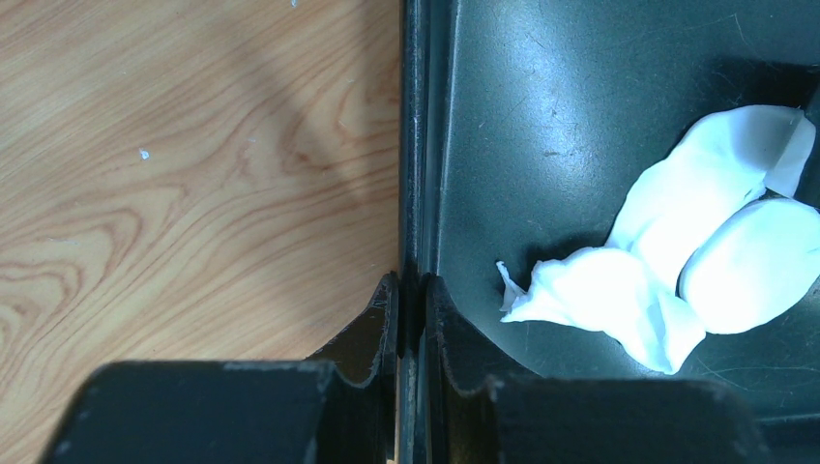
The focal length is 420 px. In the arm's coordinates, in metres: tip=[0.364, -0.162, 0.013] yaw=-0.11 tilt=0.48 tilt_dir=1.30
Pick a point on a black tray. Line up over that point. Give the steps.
Black tray: pixel (573, 84)
Going straight down, the gripper lands at: (413, 281)
Gap right in the picture ~ 0.048 m
Gap up in the picture ~ 0.068 m
Picture right, in the arm's axes = (cos(yaw), sin(yaw)) = (cos(-0.11), sin(-0.11)) = (0.994, -0.110)
Picture up, in the arm's axes = (-sin(yaw), cos(yaw)) = (0.110, 0.994)
Move = gap right * picture right + gap up * picture up = 0.048 * (0.994, -0.110) + 0.068 * (0.110, 0.994) = (0.055, 0.062) m
Goal = tip + move = (0.364, -0.162) + (0.055, 0.062) = (0.419, -0.100) m
Length of the move = sqrt(0.055**2 + 0.062**2) = 0.083 m
Already lined up (within 0.02 m)? 0.083 >= 0.02, so no
